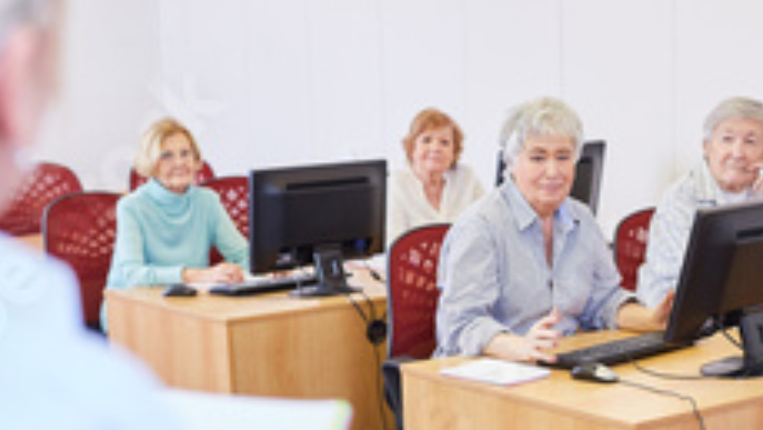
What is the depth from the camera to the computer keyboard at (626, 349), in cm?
341.8
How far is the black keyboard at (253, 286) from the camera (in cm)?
468.8
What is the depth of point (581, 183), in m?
5.008
